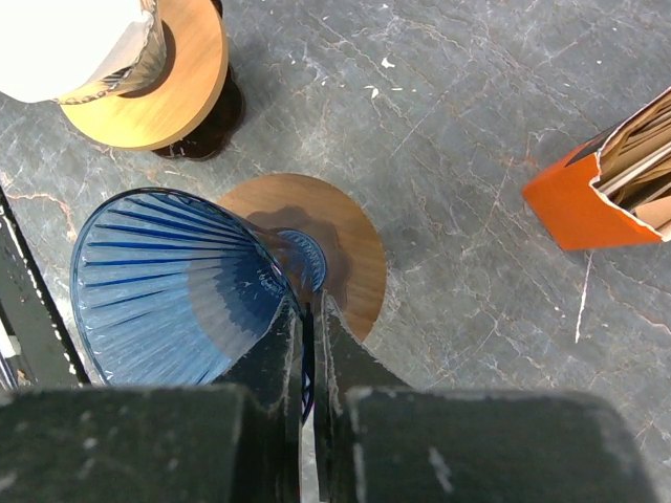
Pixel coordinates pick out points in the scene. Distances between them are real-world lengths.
A straight line from pixel (664, 319) to pixel (191, 350) would be 0.332 metres long.
From the look of it, pixel (191, 350) is 0.171 metres from the camera.
The camera's distance to pixel (251, 285) comes out to 0.200 metres.
Measured from the camera, pixel (664, 319) is 0.332 metres away.
The camera's distance to pixel (395, 24) comes out to 0.360 metres.
In camera coordinates, pixel (284, 240) has a depth of 0.189 metres.
